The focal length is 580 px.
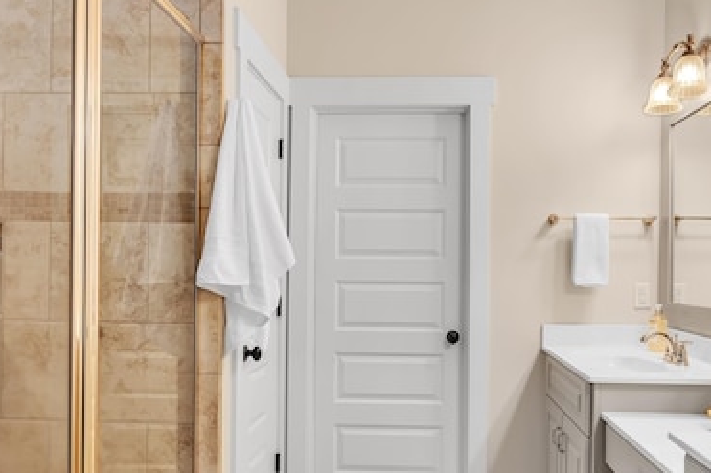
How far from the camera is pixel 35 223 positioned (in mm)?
1318

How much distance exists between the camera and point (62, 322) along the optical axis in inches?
54.8

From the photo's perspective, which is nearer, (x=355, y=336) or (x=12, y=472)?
(x=12, y=472)

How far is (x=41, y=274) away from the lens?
133 cm

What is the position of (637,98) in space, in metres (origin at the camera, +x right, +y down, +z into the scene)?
(1.34, -0.65, 2.65)

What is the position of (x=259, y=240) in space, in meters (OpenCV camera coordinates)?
(-0.32, 0.02, 1.98)

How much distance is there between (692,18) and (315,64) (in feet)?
5.55

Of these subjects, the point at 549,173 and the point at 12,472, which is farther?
the point at 549,173

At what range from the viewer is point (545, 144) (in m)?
2.68

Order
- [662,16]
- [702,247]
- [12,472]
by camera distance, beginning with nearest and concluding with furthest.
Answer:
[12,472] < [702,247] < [662,16]

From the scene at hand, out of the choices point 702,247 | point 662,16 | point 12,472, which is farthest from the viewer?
point 662,16

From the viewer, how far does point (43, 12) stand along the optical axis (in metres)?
1.34

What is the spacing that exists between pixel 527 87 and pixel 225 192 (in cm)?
156

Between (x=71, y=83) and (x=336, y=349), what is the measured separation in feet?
5.77

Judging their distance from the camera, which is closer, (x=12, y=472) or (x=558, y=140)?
(x=12, y=472)

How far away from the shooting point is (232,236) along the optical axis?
6.46 ft

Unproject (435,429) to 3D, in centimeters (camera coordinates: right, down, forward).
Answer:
(40, 96, 276)

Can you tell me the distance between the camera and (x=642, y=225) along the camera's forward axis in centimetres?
260

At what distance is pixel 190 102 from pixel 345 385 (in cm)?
152

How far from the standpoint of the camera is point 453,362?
2.77m

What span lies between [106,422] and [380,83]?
1.90 meters

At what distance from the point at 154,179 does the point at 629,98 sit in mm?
2128

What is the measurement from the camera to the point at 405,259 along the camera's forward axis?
2809mm
